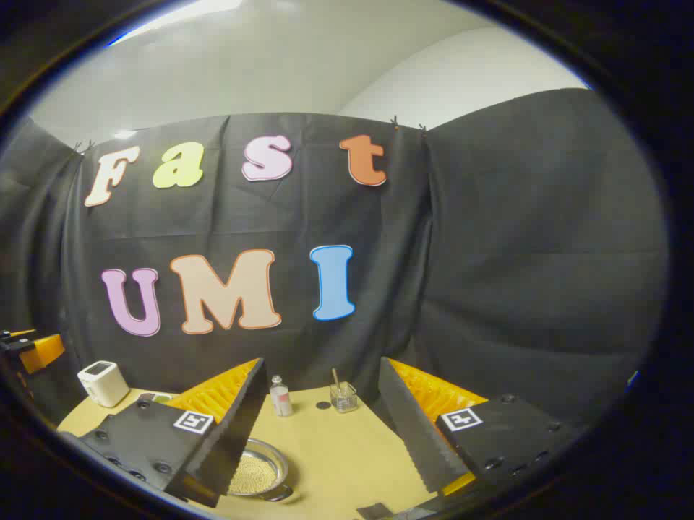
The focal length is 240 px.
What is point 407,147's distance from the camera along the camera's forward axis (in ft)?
3.61

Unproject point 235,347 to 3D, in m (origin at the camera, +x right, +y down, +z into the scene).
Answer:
(-0.412, 0.372, 0.740)

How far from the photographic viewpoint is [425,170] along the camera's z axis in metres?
1.13

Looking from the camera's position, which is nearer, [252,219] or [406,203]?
[252,219]

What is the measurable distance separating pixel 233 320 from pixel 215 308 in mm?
85

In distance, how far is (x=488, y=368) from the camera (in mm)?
683

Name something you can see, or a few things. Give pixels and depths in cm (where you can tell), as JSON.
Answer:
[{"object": "white boxy appliance", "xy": [103, 383]}, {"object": "small bottle", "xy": [280, 397], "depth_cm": 67.3}, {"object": "stick", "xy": [335, 378]}, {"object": "pot", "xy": [258, 469]}, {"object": "table", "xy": [337, 448]}]

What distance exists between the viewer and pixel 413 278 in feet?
3.53

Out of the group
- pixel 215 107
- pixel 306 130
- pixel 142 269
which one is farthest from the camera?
pixel 215 107

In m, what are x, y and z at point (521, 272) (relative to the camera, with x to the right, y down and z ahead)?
(0.618, 0.043, 0.643)

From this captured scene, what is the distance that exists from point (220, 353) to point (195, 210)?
62.2cm

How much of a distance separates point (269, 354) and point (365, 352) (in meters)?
0.42

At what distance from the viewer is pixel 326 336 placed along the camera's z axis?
2.949 feet

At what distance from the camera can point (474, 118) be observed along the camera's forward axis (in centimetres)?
76.8

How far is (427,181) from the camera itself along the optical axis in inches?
44.77

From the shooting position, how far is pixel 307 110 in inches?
106.14

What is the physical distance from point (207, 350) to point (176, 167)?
0.84 m
